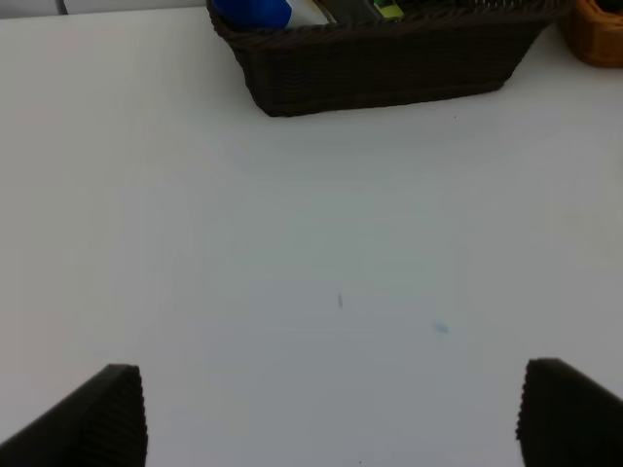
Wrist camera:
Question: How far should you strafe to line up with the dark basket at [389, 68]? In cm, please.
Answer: 6.1 cm right

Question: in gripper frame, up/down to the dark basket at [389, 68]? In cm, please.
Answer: 1.0 cm up

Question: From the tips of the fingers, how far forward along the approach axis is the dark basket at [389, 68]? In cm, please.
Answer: 42.0 cm

